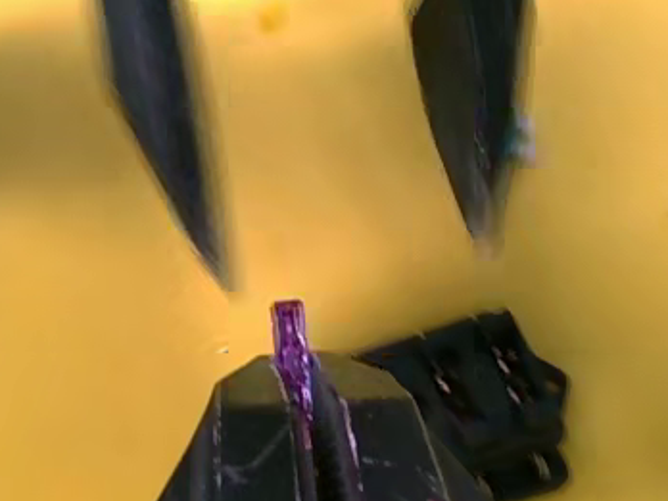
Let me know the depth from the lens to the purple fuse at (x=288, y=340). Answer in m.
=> Around 0.098 m.
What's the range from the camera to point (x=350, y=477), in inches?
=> About 2.7 in from the camera.
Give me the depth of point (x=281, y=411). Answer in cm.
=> Roughly 7.4 cm from the viewpoint.
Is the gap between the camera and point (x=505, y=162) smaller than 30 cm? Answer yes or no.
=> Yes
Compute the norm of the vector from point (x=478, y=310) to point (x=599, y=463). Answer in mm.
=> 51 mm or so.
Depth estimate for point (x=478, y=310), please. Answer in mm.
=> The camera is 221 mm from point (x=478, y=310).
